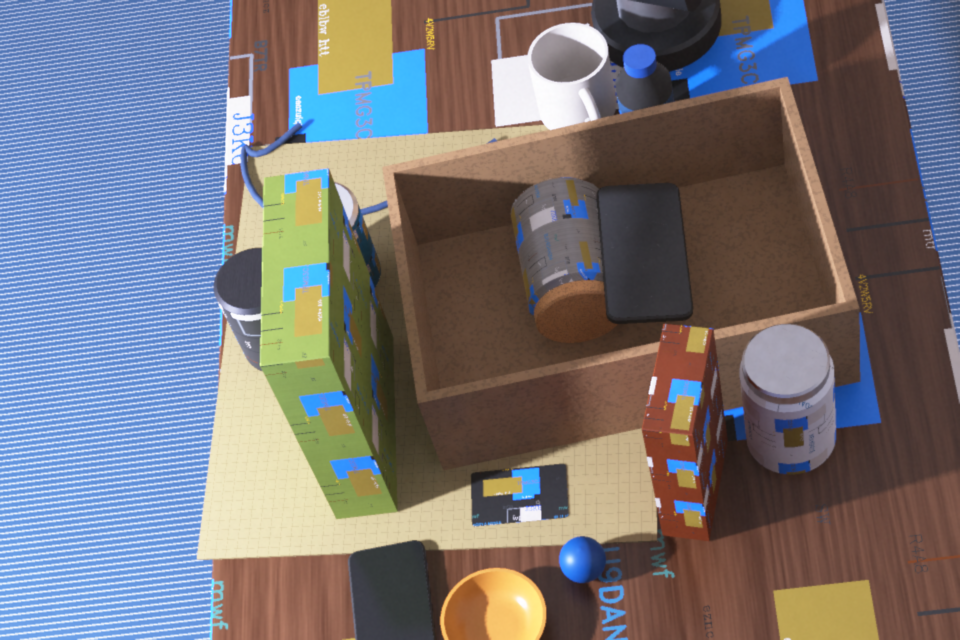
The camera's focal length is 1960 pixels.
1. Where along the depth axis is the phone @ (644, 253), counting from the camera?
approximately 1.76 m
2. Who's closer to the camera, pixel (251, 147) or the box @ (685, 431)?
the box @ (685, 431)
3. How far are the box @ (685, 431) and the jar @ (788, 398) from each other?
approximately 0.11 m
